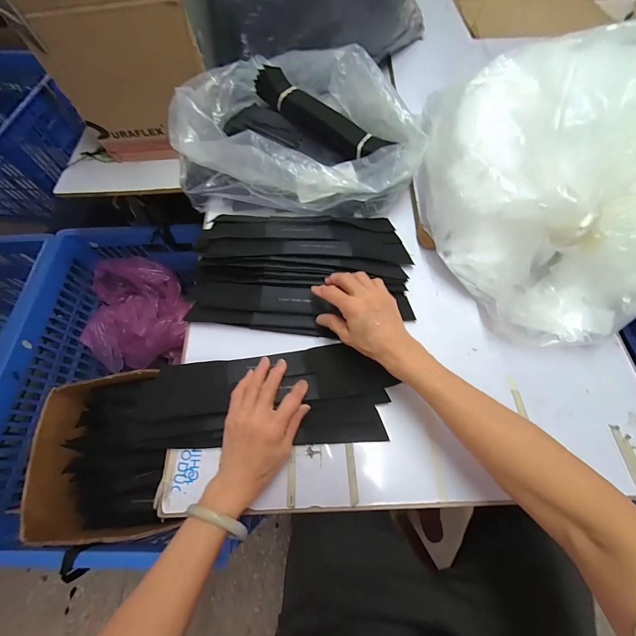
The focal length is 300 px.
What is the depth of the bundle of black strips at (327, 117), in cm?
53.8
